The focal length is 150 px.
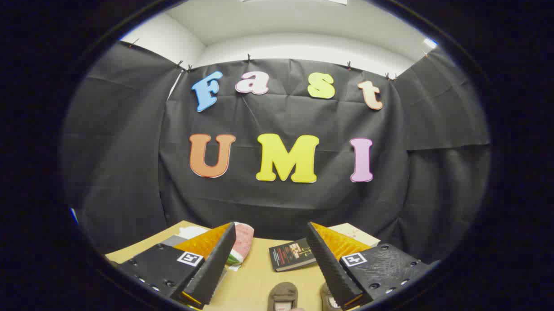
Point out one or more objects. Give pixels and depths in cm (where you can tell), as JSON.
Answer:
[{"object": "dark book", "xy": [292, 255], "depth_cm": 44.3}, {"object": "tan table", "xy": [255, 283]}]

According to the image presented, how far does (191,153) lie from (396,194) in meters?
1.44

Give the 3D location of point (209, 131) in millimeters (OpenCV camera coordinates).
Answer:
(-444, -187, 880)

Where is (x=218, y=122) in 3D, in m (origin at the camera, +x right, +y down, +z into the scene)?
(-0.383, -0.255, 0.885)

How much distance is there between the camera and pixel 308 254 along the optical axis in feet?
1.40

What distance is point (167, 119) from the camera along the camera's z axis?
83.9 cm

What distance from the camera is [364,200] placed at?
76.8cm

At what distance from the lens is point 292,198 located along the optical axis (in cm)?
80.0

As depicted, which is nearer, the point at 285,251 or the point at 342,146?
the point at 285,251

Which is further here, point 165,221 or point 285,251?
point 165,221

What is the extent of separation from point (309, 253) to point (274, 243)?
0.815 ft

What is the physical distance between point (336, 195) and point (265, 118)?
0.68 m

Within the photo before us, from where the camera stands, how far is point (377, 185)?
76.1 cm

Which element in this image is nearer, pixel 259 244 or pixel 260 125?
pixel 259 244

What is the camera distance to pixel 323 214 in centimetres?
77.8

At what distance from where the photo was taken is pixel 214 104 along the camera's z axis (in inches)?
35.44

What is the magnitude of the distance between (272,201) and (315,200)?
253 millimetres

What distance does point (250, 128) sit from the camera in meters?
0.86
